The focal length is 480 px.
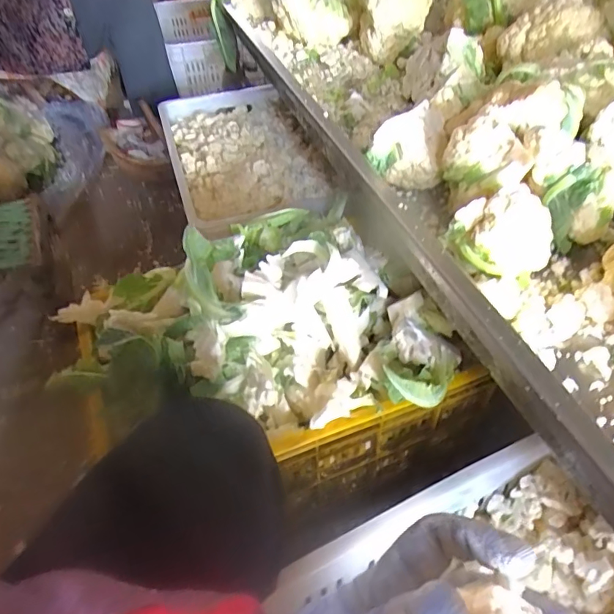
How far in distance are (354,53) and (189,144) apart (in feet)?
1.230

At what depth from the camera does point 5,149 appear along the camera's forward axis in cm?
138.3

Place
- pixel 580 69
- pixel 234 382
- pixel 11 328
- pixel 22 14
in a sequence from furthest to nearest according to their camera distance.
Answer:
pixel 22 14, pixel 11 328, pixel 580 69, pixel 234 382

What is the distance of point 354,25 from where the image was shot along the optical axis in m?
0.892

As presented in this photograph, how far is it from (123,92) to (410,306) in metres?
1.648

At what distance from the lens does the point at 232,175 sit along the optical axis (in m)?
0.923

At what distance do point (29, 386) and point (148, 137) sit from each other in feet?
2.607

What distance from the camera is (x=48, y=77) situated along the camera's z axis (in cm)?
146.7

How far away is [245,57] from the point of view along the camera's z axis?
53.18 inches

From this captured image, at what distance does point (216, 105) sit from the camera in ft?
3.737

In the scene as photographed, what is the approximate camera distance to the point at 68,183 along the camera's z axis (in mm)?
1362

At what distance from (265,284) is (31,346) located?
0.655m

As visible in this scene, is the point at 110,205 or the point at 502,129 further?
the point at 110,205

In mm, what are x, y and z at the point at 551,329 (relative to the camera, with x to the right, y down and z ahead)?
(218, 21, 433)

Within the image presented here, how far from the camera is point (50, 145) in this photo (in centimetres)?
146.6

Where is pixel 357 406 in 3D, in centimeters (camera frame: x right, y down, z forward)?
(5.6, 11.1, 53.7)

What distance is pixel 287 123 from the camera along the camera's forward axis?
3.438ft

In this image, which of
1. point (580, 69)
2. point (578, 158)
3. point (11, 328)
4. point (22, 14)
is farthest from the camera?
point (22, 14)

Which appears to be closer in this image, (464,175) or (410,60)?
(464,175)

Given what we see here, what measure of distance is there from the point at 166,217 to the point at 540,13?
102.4cm

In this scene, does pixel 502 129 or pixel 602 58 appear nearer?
pixel 502 129

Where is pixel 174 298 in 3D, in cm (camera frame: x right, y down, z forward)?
(-17.7, -1.1, 64.8)

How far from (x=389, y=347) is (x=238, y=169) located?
0.532 meters
